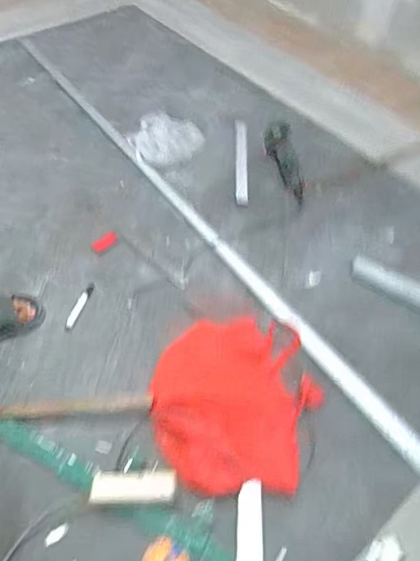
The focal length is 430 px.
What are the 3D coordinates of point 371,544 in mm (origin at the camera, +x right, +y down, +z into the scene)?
(320, 521, 875)

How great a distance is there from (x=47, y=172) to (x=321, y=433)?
4.208 feet

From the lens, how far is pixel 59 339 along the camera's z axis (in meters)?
1.12

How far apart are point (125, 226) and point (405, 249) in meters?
0.92

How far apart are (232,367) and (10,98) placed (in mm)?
1630

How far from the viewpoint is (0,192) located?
1493 mm

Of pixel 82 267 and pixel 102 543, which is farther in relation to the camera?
pixel 82 267

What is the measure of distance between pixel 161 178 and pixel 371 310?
81.8 cm

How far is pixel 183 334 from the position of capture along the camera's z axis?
1.10 metres

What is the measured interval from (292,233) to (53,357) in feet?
2.69

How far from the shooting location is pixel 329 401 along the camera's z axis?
3.361 feet

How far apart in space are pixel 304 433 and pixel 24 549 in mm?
613

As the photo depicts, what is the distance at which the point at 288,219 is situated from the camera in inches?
56.85

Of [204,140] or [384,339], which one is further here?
[204,140]

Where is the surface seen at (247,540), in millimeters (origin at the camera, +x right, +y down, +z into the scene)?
(71, 493, 848)

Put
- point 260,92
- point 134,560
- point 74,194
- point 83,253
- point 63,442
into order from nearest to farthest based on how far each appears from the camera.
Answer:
1. point 134,560
2. point 63,442
3. point 83,253
4. point 74,194
5. point 260,92

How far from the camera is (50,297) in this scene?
3.956ft

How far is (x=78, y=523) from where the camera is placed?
89.6cm

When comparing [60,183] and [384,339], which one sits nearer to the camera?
[384,339]

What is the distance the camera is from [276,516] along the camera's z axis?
914mm

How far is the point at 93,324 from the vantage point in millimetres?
1156

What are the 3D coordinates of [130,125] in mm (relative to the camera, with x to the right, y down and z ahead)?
(-303, -592, 1644)

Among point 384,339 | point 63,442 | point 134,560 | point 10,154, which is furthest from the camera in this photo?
point 10,154
